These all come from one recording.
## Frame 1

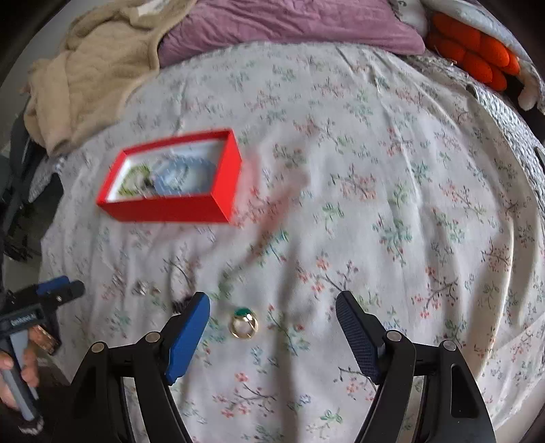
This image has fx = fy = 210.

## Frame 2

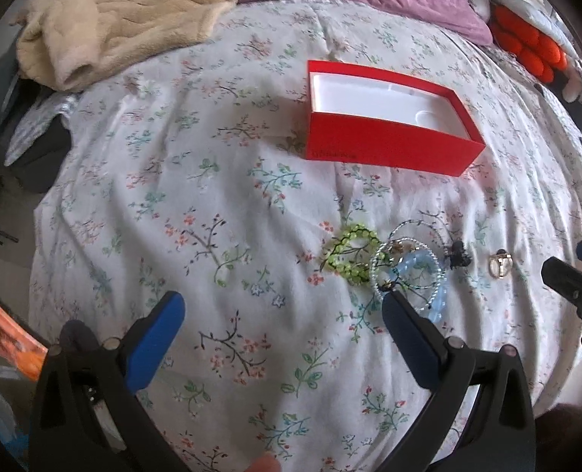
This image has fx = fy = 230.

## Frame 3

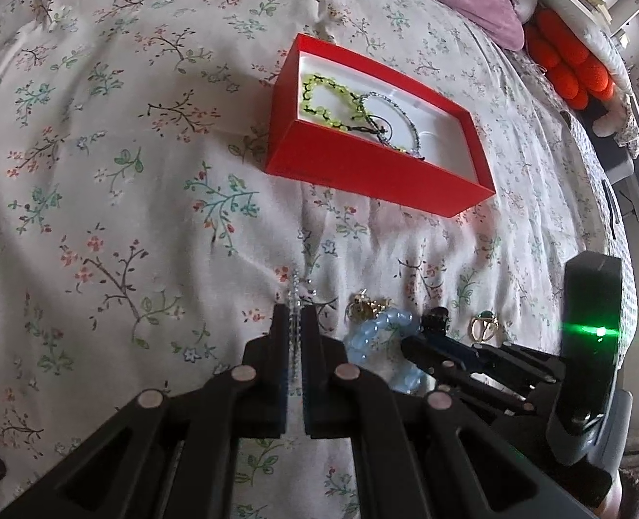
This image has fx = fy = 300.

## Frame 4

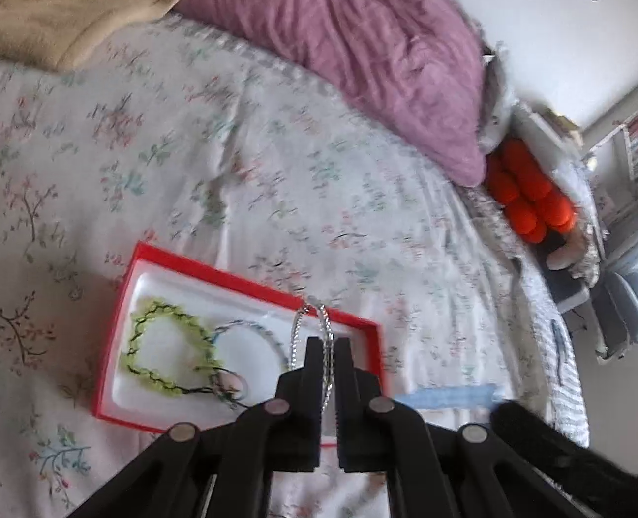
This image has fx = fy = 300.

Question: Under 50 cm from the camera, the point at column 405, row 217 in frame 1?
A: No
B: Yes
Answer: B

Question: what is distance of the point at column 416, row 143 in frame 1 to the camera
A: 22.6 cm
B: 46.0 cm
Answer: A

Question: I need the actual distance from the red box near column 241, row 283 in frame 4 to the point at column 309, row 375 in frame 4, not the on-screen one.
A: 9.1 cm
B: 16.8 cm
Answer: A

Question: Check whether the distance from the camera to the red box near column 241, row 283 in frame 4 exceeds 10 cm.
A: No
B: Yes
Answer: B

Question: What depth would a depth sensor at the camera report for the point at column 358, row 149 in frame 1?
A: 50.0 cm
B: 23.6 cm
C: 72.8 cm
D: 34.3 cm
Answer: B

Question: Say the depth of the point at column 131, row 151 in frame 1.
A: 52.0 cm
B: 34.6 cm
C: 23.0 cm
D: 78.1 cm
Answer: C

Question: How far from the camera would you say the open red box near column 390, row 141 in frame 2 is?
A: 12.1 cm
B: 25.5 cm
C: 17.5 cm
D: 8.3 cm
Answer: C

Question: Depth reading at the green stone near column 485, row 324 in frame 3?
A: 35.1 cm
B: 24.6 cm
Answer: B

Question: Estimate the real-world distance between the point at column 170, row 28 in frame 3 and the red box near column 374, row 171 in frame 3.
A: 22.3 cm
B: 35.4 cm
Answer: A

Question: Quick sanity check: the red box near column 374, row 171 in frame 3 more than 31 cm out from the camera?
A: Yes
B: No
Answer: B

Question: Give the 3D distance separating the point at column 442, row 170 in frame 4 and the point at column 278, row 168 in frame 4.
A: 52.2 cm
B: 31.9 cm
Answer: A

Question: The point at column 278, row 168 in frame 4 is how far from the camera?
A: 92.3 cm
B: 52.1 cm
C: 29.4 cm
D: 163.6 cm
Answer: C

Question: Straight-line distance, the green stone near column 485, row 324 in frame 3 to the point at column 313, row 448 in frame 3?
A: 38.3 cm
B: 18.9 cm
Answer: B

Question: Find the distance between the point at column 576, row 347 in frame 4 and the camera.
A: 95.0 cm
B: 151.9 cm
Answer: B

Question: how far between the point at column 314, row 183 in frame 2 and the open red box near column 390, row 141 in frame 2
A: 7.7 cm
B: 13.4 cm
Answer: A

